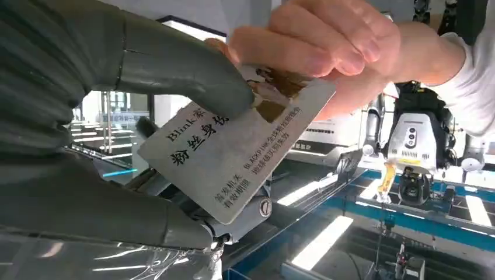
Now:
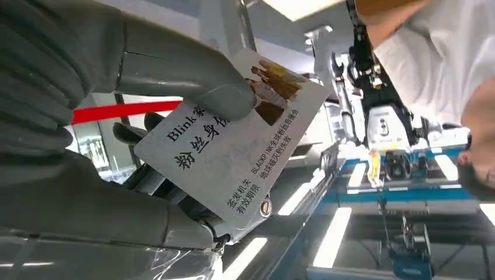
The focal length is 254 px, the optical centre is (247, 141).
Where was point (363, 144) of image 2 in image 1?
[382, 152]
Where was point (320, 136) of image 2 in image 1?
[350, 140]
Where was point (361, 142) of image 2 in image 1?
[381, 148]
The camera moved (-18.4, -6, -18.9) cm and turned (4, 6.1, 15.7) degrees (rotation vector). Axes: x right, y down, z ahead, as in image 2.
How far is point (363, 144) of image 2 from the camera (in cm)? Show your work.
Same point in image 1: (382, 152)
Lens distortion: small
With the camera's turn undone = (382, 152) rotated by (-4, -6.1, -15.7) degrees = (350, 137)
Disparity in x = 350 - 363 = -13 px
Pixels from centre = 350 - 247 = 103 px
Depth = (focal length × move right - pixels from centre × move ahead) / disparity = (254 × (-18.4) - 103 × (-18.9)) / (-13) = (-4673.6 - (-1946.7)) / (-13) = -2726.9 / (-13) = 209.8 cm
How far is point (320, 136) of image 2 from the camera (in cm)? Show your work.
Same point in image 1: (350, 140)
Lens distortion: small
With the camera's turn undone = (350, 140) rotated by (-4, -6.1, -15.7) degrees = (318, 134)
Disparity in x = 318 - 320 = -2 px, too small to triangulate
Depth by eye ≈ 772.2 cm
